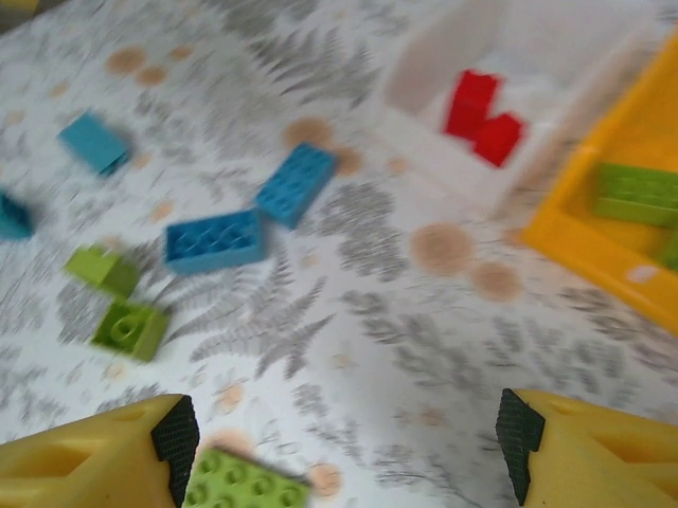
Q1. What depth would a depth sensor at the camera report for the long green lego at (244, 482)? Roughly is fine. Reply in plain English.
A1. The camera is 0.22 m from the long green lego at (244, 482).

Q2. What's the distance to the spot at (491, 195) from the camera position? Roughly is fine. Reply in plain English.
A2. 0.26 m, roughly.

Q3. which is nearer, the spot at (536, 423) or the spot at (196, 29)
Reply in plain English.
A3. That would be the spot at (536, 423).

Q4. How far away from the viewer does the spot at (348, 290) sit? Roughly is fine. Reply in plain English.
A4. 0.28 m.

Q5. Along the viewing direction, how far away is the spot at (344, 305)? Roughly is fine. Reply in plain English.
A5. 0.27 m or so.

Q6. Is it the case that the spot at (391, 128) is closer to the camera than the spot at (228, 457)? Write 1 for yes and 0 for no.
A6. 0

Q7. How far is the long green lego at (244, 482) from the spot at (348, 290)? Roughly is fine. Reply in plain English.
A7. Best guess: 0.13 m.

